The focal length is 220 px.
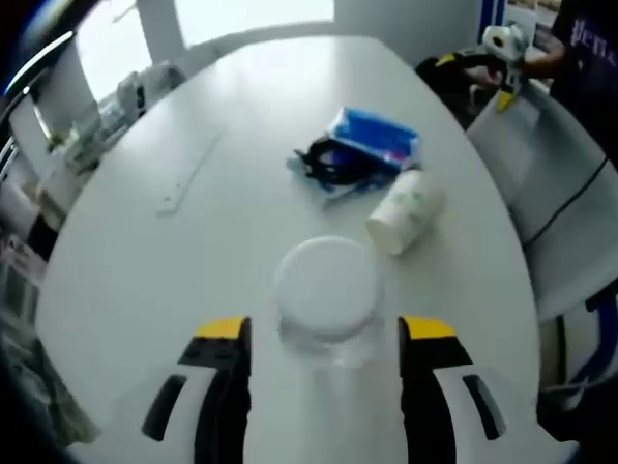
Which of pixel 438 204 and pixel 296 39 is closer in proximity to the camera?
pixel 438 204

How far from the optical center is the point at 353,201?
295mm

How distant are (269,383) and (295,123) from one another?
45.1cm

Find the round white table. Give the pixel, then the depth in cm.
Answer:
(189, 273), 25.8 cm

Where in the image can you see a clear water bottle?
(328, 294)

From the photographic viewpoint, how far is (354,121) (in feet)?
1.001

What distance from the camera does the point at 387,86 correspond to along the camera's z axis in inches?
20.61

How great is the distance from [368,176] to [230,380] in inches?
11.63

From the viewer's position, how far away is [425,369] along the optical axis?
61mm

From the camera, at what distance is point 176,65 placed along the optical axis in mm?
860

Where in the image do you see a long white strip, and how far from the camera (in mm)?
(193, 171), 374 mm

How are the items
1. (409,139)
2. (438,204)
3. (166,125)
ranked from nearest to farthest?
(438,204) < (409,139) < (166,125)

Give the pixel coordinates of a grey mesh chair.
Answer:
(561, 211)

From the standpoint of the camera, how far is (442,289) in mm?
215

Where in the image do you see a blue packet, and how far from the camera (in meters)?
(375, 139), 0.298 meters

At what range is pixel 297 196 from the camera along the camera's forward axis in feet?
1.016

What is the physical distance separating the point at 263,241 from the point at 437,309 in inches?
8.82

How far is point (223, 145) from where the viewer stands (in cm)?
40.9

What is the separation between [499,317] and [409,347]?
0.223 meters

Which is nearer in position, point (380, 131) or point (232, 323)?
point (232, 323)

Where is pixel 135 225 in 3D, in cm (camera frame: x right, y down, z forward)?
(-32.8, -1.0, 31.8)

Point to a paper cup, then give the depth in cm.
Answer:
(406, 211), 21.0 cm

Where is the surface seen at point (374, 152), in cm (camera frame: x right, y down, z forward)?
(8.8, -10.8, 27.7)
